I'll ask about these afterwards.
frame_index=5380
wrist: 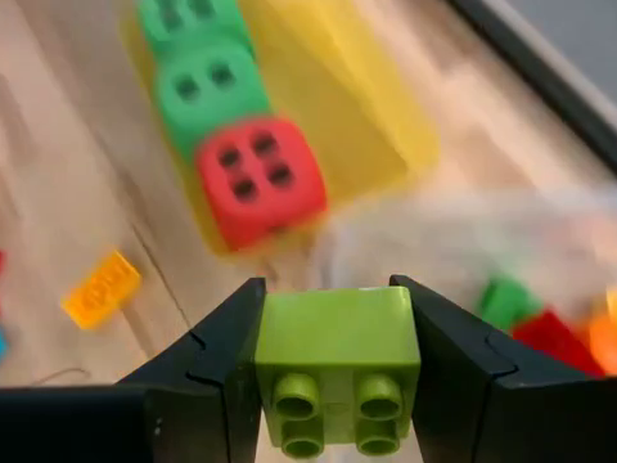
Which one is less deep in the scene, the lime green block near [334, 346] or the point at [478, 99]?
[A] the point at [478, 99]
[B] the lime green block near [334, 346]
B
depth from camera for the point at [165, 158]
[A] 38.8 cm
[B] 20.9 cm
A
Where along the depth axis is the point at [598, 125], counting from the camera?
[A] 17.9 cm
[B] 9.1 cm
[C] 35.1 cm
C
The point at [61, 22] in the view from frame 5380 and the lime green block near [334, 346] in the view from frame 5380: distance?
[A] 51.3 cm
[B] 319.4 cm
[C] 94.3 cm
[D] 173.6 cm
A
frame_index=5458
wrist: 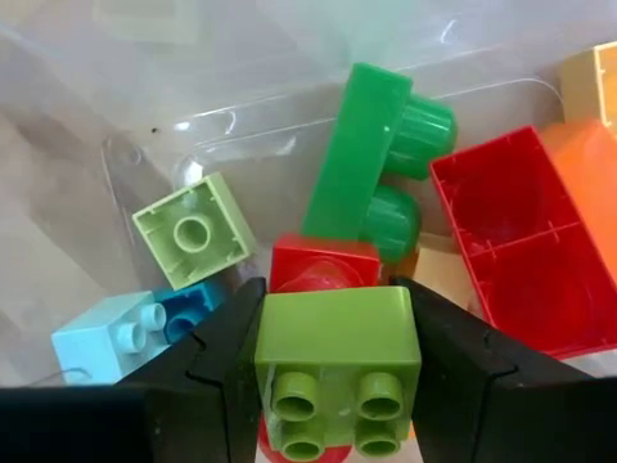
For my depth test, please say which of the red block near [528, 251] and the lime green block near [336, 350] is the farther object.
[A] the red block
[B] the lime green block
A
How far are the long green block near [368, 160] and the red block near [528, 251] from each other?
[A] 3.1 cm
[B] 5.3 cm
B
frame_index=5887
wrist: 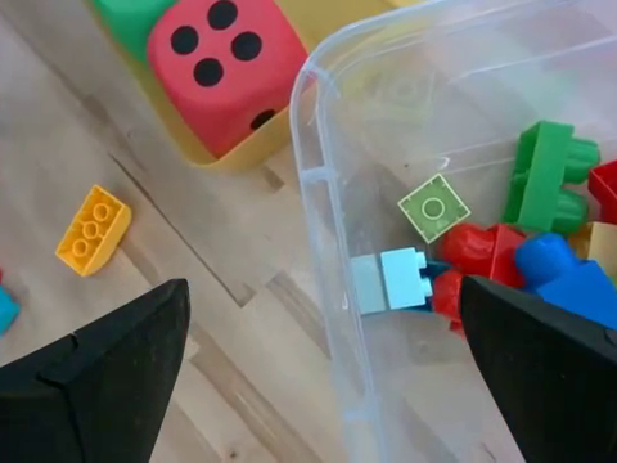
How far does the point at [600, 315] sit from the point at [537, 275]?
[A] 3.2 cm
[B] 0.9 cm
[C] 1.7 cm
A
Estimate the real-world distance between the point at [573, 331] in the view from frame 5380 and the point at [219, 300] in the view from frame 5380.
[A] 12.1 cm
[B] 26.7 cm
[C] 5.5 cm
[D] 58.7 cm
B
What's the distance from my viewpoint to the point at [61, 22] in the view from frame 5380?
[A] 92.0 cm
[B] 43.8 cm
B
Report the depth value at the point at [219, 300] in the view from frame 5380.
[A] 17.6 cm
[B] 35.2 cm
B
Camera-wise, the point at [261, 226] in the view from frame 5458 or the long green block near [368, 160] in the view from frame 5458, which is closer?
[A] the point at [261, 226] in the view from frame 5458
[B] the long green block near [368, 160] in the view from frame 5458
B
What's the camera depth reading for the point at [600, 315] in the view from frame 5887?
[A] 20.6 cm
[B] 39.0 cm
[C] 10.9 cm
A
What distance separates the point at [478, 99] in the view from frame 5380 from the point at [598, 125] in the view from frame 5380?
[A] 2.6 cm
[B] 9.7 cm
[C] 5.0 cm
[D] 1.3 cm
B
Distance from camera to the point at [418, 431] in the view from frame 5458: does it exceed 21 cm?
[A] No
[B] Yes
A
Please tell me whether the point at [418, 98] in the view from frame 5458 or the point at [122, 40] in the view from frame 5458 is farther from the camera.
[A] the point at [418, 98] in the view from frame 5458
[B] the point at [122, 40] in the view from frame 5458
B
